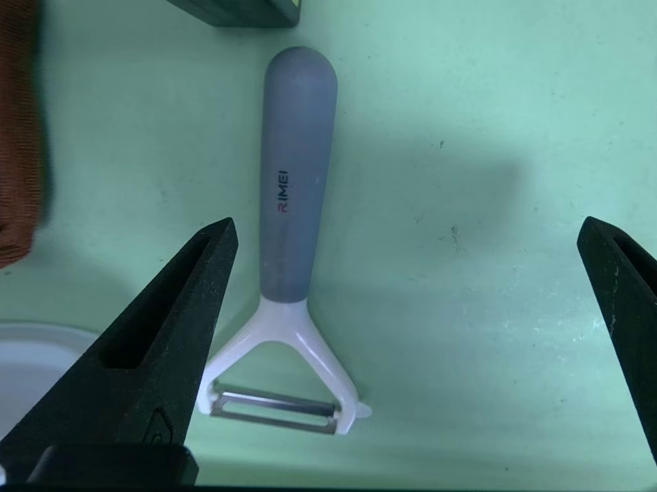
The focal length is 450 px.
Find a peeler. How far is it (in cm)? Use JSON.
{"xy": [294, 206], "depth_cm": 15.2}
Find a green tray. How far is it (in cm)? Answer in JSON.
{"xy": [543, 138], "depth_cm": 15.9}
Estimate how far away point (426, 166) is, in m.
0.164
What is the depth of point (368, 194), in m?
0.168
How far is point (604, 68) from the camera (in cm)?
15.3
